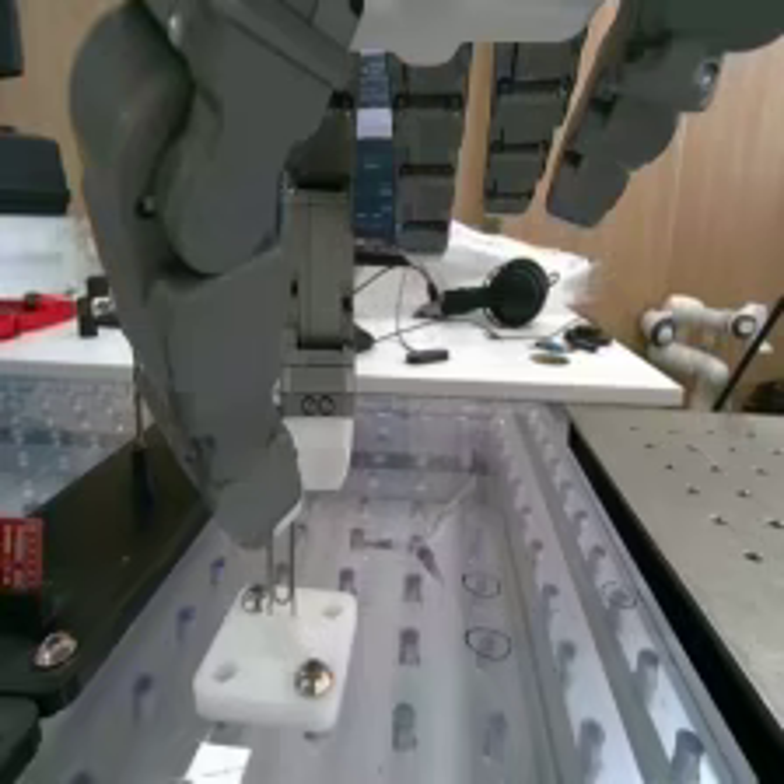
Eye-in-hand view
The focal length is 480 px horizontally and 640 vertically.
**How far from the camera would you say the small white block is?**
5.5in

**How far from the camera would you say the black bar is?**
7.1in

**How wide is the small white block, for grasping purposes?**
1.5in

